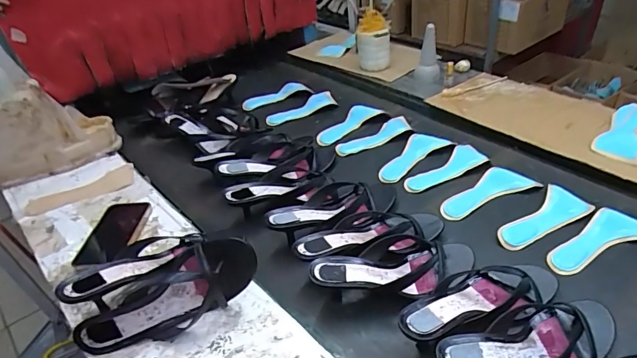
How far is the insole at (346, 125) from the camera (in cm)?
103.5
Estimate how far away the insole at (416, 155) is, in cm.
89.7
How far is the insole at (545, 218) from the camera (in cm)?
72.2
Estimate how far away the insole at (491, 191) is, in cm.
79.7
